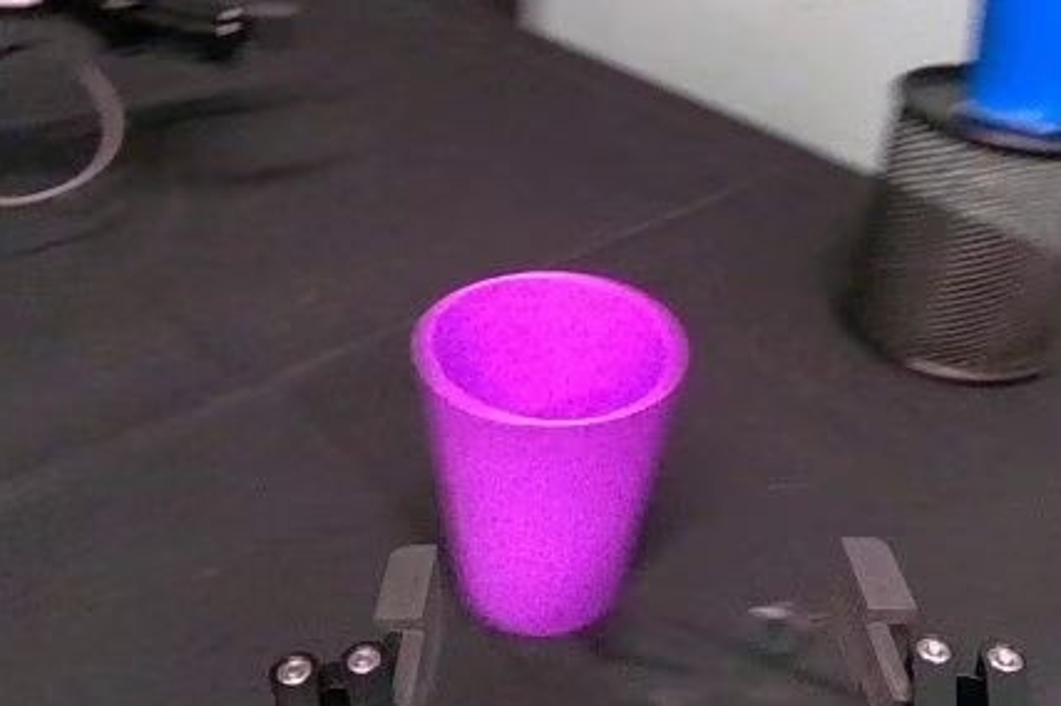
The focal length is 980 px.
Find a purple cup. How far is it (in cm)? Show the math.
Position in the image: (550, 369)
Edge pixels: (535, 272), (600, 616)
Size in the image = √((600 - 535)² + (616 - 272)²) = 350 px
Real size ≈ 9.4 cm
Distance = focal length · real size / size in the image = 980 · 9.4 / 350 = 26.3 cm
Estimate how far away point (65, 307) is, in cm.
37.9
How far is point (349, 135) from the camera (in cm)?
53.8
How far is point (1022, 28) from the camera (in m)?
0.34
